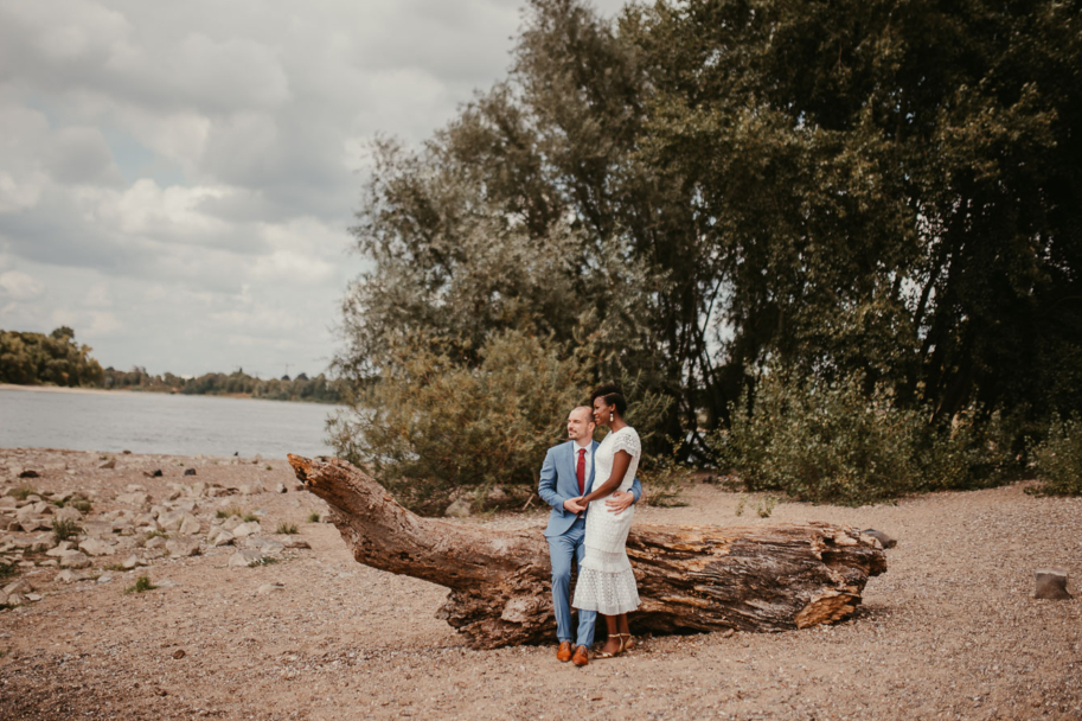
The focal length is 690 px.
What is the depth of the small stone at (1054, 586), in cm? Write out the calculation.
Edges: (1033, 595), (1071, 595)
Real span ≈ 35.0 cm
Span in the image = 1071 - 1033 = 38 px
Distance = focal length × real span / span in the image = 690 × 35.0 / 38 = 635.5 cm
